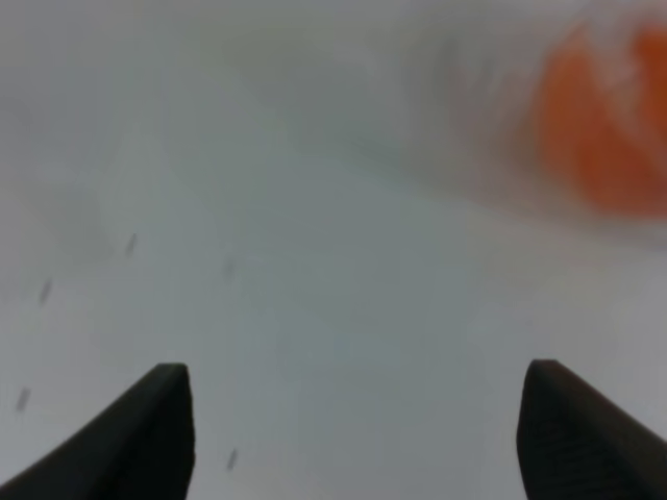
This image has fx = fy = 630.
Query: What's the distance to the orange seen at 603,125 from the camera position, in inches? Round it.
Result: About 7 in.
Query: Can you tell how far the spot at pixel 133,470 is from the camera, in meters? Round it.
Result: Depth: 0.09 m.
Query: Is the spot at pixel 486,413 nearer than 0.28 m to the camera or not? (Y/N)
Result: Y
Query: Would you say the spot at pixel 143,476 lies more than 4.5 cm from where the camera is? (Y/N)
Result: Y
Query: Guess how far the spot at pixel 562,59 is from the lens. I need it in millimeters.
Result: I'd estimate 179 mm.
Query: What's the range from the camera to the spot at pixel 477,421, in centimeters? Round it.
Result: Somewhere near 16 cm.
